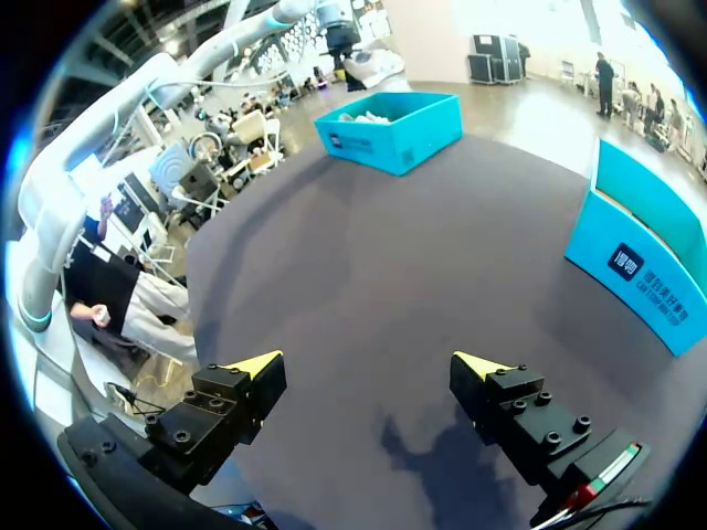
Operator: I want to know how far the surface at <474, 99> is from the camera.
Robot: 2.842 m
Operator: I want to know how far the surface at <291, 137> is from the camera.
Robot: 3.628 m
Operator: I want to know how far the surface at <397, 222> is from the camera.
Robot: 0.446 m
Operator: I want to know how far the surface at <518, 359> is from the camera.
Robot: 0.243 m
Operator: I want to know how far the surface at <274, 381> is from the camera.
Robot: 0.091 m
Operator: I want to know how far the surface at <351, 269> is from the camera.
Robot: 0.409 m
